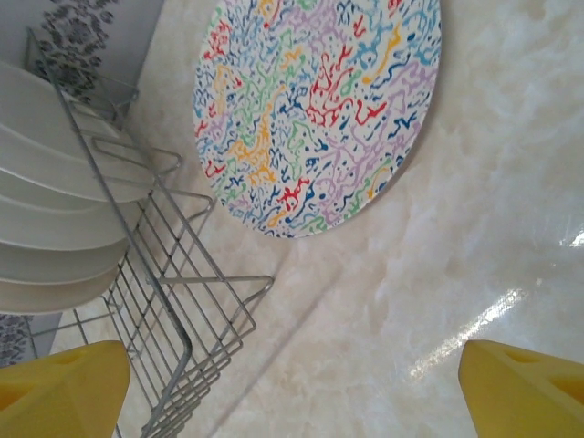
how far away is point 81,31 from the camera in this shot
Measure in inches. It's 17.3 inches away.
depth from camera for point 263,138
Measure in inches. 12.6 inches, roughly.
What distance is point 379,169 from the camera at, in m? Around 0.241 meters.
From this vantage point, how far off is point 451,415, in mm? 222 millimeters.
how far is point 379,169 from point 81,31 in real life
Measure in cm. The distance is about 42.7 centimeters.
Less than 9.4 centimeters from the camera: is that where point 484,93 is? no
